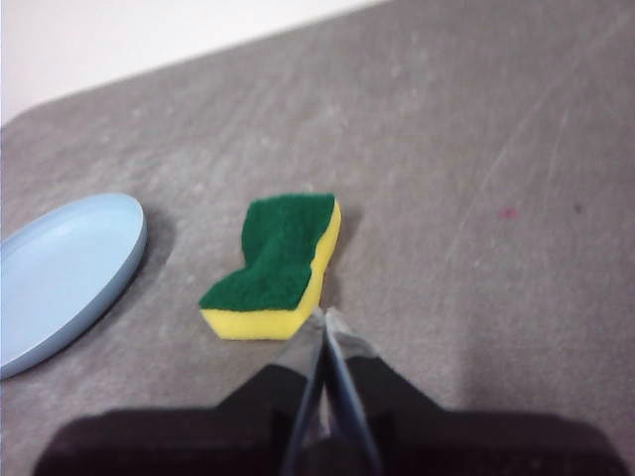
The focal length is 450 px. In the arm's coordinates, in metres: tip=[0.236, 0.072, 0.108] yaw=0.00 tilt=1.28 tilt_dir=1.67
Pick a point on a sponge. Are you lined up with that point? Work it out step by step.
Sponge: at (265, 299)
Spot straight below the gripper: (392, 470)
Offset right in the picture ~ -0.054 m
Offset up in the picture ~ 0.083 m
Picture right, in the arm's axes = (cos(yaw), sin(yaw)) = (cos(0.00), sin(0.00)) = (1.000, 0.000)
Picture up, in the arm's axes = (-sin(yaw), cos(yaw)) = (0.000, 1.000)
Move = offset right * picture right + offset up * picture up = -0.054 * (1.000, 0.000) + 0.083 * (0.000, 1.000) = (-0.054, 0.083) m
New position = tip + move = (0.236, 0.072) + (-0.054, 0.083) = (0.182, 0.155) m
Distance to move = sqrt((-0.054)**2 + 0.083**2) = 0.099 m
Lined up (within 0.02 m)? 0.099 >= 0.02, so no
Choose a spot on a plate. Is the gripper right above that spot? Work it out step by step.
Plate: at (69, 263)
Spot straight below the gripper: (392, 470)
Offset right in the picture ~ -0.267 m
Offset up in the picture ~ 0.209 m
Picture right, in the arm's axes = (cos(yaw), sin(yaw)) = (cos(0.00), sin(0.00)) = (1.000, 0.000)
Picture up, in the arm's axes = (-sin(yaw), cos(yaw)) = (0.000, 1.000)
Move = offset right * picture right + offset up * picture up = -0.267 * (1.000, 0.000) + 0.209 * (0.000, 1.000) = (-0.267, 0.209) m
New position = tip + move = (0.236, 0.072) + (-0.267, 0.209) = (-0.031, 0.281) m
Distance to move = sqrt((-0.267)**2 + 0.209**2) = 0.339 m
Lined up (within 0.02 m)? 0.339 >= 0.02, so no
